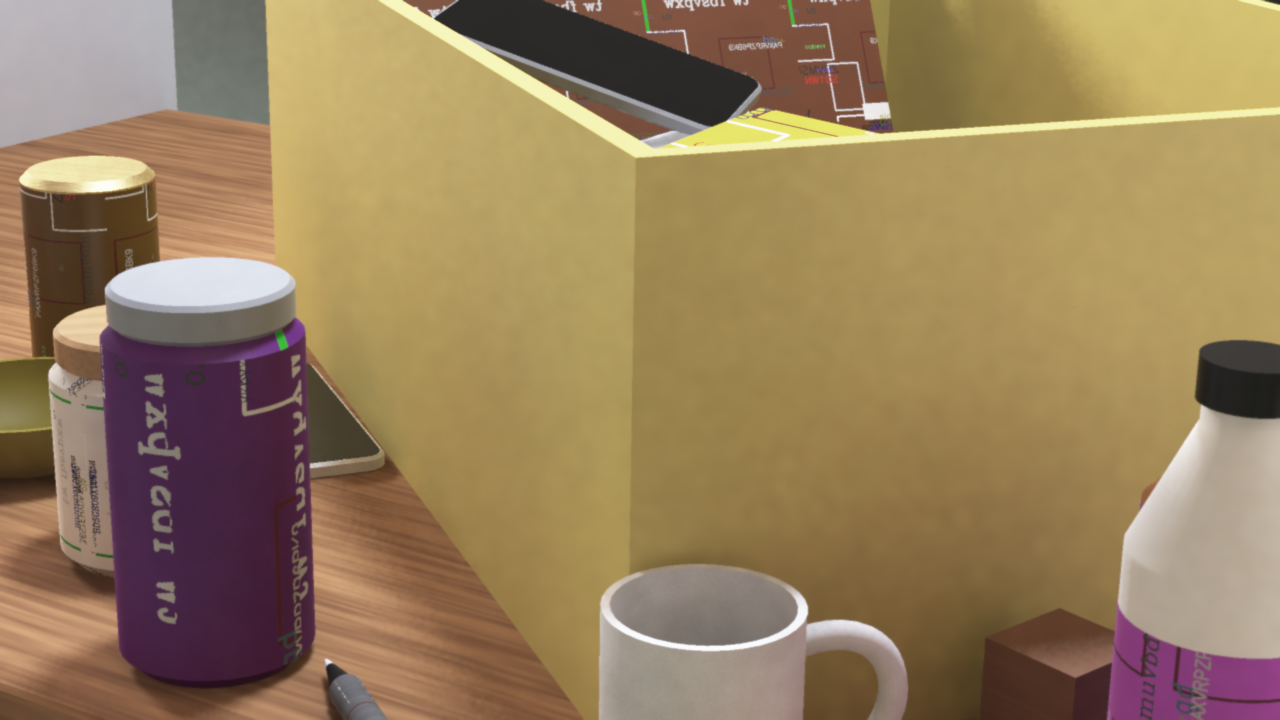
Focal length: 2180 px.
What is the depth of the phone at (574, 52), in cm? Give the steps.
Real size: about 15.6 cm
Edges: (448, 6), (741, 114)
Size in the image = sqrt((741 - 448)^2 + (114 - 6)^2) = 312 px
Distance = focal length * real size / size in the image = 2180 * 15.6 / 312 = 109.0 cm
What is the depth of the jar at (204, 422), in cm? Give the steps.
Real size: about 16.1 cm
Edges: (199, 258), (214, 687)
Size in the image = sqrt((214 - 199)^2 + (687 - 258)^2) = 429 px
Distance = focal length * real size / size in the image = 2180 * 16.1 / 429 = 81.8 cm
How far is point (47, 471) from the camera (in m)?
1.007
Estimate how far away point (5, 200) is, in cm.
152.5
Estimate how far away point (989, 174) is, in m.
0.741
